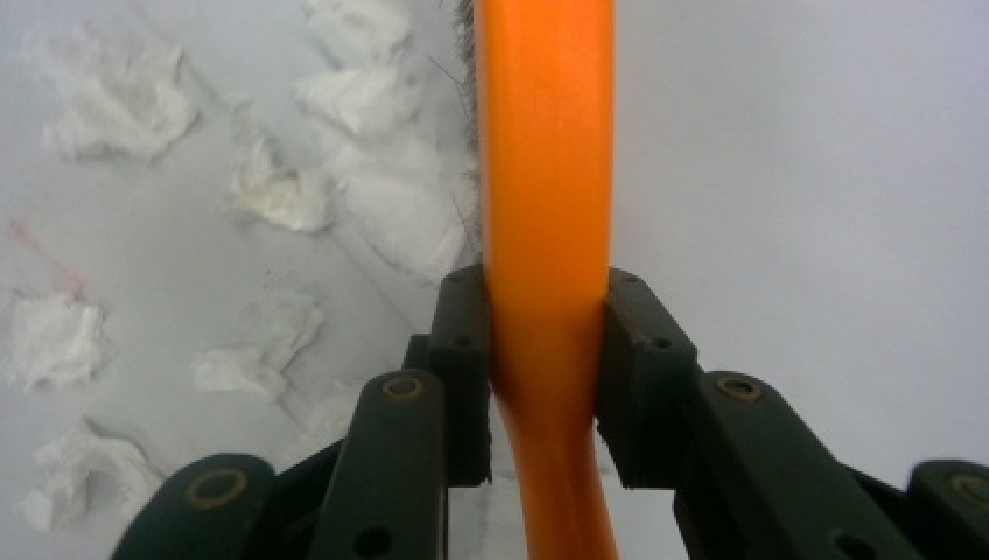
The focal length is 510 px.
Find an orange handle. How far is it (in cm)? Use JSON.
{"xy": [544, 40], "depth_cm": 8.3}
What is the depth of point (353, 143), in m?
0.185
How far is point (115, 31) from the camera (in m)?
0.197
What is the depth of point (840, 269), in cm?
16.7
